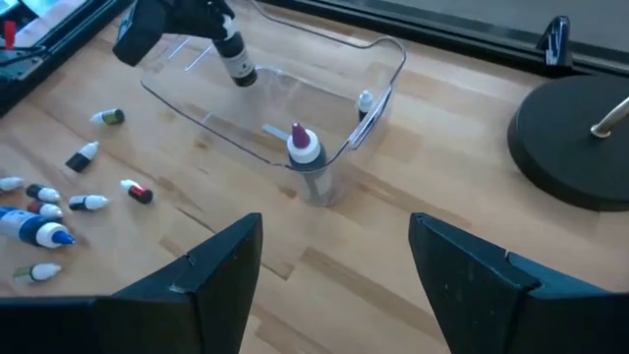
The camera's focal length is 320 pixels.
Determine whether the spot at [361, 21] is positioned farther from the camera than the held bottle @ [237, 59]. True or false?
true
